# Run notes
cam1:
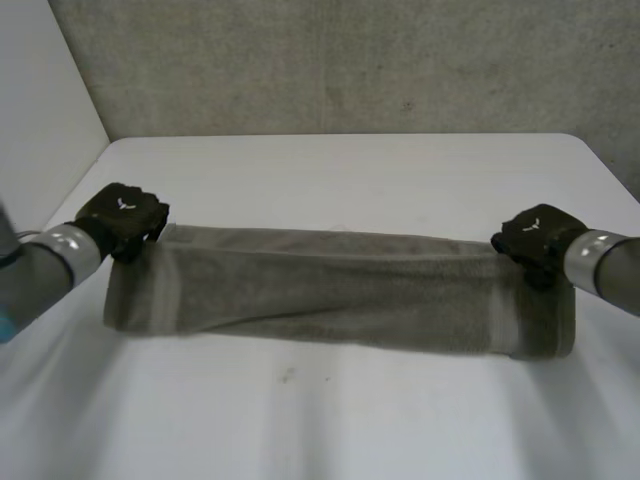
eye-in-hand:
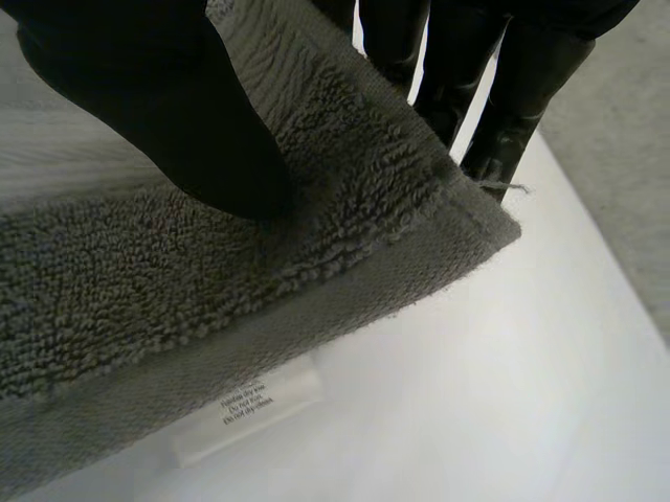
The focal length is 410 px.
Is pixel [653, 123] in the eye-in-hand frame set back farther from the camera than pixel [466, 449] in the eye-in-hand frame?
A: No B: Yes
B
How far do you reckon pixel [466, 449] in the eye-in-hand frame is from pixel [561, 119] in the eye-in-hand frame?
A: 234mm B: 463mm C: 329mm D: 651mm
B
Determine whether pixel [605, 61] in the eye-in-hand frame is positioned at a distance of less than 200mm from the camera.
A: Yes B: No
B
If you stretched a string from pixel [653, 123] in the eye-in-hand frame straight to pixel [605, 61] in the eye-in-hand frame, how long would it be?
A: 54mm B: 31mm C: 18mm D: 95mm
D
